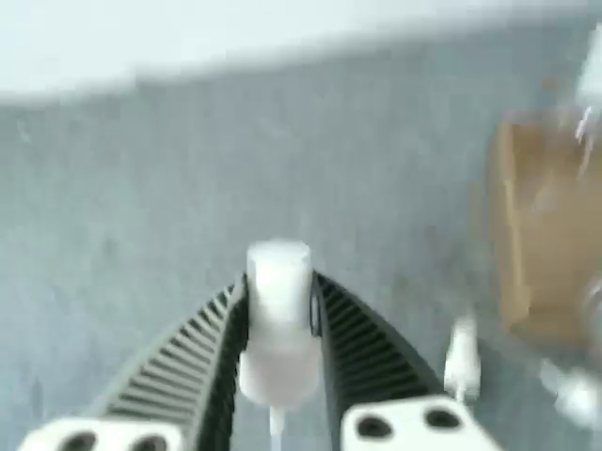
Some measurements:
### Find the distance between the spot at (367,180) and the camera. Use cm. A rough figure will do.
33 centimeters.

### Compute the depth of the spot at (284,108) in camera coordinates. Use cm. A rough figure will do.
Roughly 37 centimeters.

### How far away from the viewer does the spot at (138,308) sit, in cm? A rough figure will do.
It's 32 centimeters away.

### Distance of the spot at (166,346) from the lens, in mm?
Approximately 97 millimeters.

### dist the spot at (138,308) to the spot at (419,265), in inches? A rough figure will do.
That's roughly 8 inches.

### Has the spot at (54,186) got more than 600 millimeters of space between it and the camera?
No

